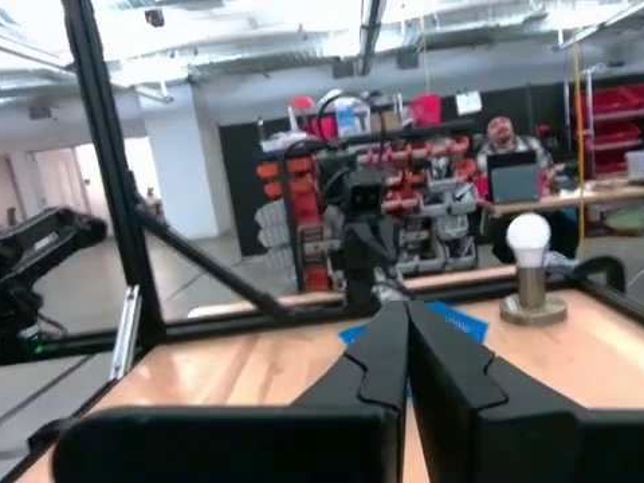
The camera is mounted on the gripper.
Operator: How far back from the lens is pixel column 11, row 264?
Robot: 0.78 m
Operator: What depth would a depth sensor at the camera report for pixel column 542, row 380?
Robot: 0.46 m
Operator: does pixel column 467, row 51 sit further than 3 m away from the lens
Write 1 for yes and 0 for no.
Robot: 1
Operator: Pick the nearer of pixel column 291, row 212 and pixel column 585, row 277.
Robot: Pixel column 585, row 277
